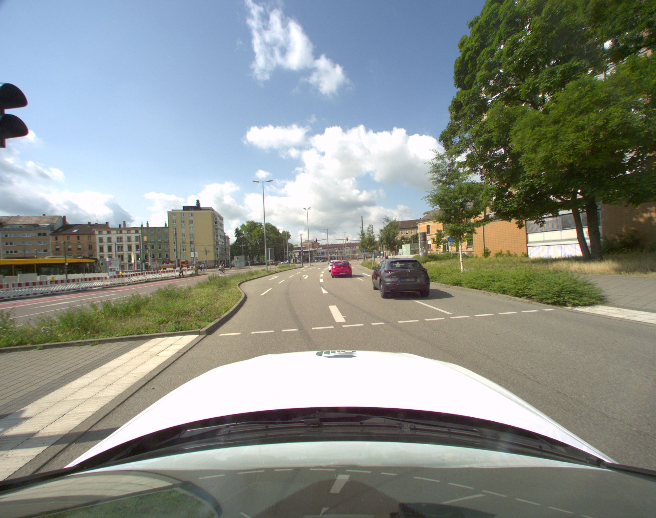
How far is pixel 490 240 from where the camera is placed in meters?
30.5

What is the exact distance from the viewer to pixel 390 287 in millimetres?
8628

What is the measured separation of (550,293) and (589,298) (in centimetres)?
115

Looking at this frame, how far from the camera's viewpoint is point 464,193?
1239 centimetres

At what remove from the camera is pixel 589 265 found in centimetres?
1280

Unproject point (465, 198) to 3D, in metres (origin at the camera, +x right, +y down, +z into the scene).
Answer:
(6.41, -2.83, 11.82)

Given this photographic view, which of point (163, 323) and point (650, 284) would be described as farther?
point (650, 284)

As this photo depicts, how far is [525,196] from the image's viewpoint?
1571cm

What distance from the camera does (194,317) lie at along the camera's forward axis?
21.5ft

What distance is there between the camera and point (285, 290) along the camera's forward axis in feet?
41.3

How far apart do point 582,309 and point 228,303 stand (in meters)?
10.2

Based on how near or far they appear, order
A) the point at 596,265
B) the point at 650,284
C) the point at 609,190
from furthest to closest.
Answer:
the point at 596,265 > the point at 609,190 > the point at 650,284

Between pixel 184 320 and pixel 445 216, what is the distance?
11678mm

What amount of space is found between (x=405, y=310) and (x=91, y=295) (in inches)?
723

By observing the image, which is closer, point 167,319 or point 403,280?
point 167,319

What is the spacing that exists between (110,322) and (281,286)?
9.30m

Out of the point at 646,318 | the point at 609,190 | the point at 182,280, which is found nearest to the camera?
the point at 646,318

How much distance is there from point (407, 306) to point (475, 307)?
189 centimetres

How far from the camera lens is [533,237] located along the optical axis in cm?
2638

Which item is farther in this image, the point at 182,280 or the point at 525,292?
the point at 182,280

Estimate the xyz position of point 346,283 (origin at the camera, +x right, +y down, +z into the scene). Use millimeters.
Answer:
(881, 1623, 15799)

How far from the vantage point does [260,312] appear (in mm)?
7438

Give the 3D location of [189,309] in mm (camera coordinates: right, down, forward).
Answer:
(-4469, 1605, 7689)
